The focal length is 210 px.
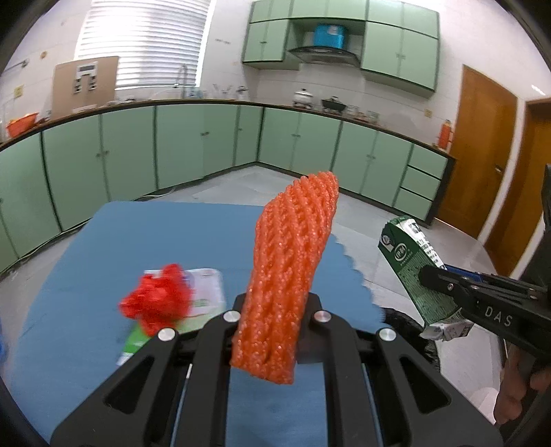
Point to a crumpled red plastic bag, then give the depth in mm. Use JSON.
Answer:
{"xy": [157, 303], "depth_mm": 193}

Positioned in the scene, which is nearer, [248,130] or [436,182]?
[436,182]

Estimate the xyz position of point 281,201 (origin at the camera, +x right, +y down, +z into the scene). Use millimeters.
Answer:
(2, -13, 116)

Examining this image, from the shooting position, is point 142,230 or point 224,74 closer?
point 142,230

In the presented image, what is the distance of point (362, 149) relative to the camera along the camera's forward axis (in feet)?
6.173

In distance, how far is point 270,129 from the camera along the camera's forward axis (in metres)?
2.326

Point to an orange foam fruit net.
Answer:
(289, 272)

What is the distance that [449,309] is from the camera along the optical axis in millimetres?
114

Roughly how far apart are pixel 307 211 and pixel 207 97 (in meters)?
2.604

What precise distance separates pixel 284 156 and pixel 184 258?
2254 mm

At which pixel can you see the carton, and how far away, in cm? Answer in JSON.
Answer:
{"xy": [414, 271], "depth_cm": 14.9}

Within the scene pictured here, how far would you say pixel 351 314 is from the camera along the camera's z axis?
0.853 ft

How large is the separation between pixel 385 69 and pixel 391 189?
4.158 feet

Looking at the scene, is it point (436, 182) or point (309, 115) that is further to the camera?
point (309, 115)

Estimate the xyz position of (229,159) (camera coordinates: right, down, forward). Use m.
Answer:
(-0.510, -0.708, 2.145)

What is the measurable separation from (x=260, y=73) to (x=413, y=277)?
3387 mm

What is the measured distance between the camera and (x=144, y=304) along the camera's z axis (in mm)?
190

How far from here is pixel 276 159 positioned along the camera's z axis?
2460mm

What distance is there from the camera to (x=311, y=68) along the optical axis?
221.4cm

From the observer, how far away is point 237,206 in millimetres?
492
